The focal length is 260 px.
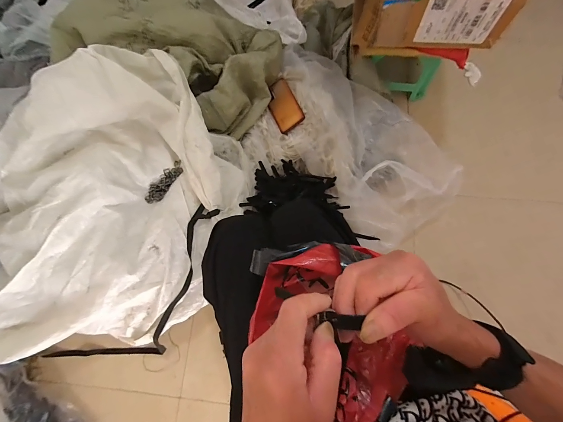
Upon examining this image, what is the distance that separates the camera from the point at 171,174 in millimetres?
678

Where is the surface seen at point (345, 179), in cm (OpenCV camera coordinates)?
(16.8, -8.4, 68.5)

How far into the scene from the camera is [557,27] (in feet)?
3.067

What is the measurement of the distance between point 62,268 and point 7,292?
11.6 centimetres

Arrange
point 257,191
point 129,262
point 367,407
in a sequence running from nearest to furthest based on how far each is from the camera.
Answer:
point 367,407 < point 129,262 < point 257,191

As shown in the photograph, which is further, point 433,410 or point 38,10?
point 38,10

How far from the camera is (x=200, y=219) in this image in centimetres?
61.9

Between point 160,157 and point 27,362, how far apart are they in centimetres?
64.7

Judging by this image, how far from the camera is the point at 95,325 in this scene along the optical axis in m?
0.619

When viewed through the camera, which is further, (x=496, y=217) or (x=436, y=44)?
(x=496, y=217)

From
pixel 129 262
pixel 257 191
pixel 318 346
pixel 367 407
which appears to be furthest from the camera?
pixel 257 191

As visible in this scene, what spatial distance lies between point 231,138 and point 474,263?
30.60 inches

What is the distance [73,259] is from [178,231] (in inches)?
9.44

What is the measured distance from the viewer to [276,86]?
2.423ft

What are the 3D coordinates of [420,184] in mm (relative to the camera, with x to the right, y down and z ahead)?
(381, -71, 711)

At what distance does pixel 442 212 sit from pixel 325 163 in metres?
0.352

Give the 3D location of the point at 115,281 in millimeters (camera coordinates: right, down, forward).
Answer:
(-358, 152, 562)

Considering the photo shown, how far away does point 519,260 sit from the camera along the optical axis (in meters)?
0.779

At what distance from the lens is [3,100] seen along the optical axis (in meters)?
0.711

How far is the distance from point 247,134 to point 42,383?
2.711 feet

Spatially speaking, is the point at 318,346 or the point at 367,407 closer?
the point at 318,346

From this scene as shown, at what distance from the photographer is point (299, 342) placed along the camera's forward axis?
6.39 inches

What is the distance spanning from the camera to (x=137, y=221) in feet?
2.106
